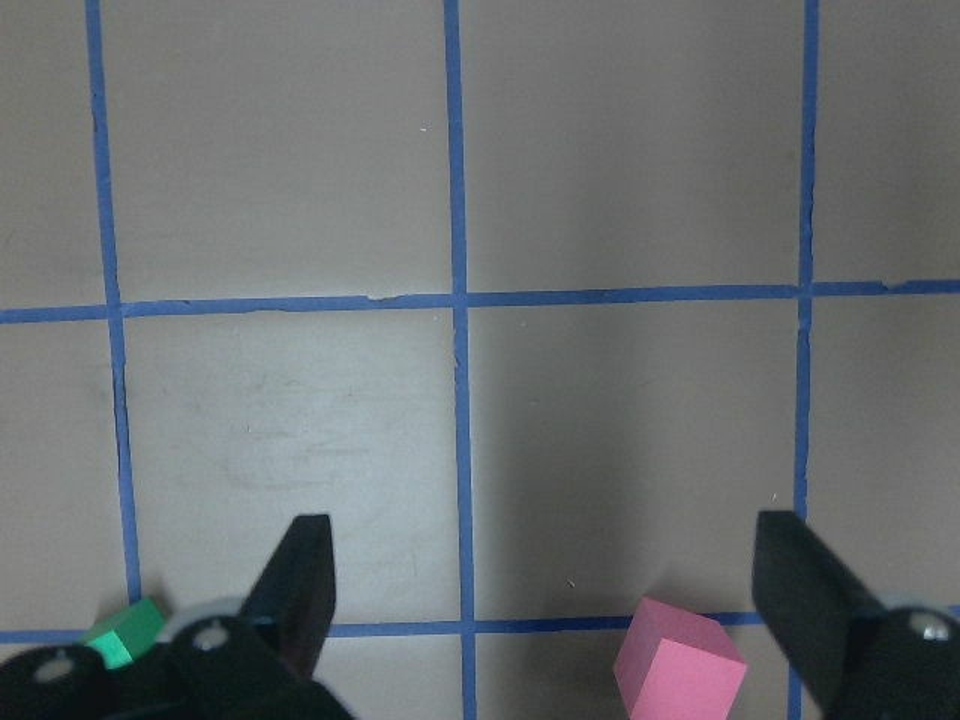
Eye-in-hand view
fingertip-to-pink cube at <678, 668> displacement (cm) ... right: 10.1, then down: 21.4, then forward: 25.0
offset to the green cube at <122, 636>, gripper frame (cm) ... left: 25.9, then down: 20.1, then forward: 25.6
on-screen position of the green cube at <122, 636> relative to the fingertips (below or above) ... below
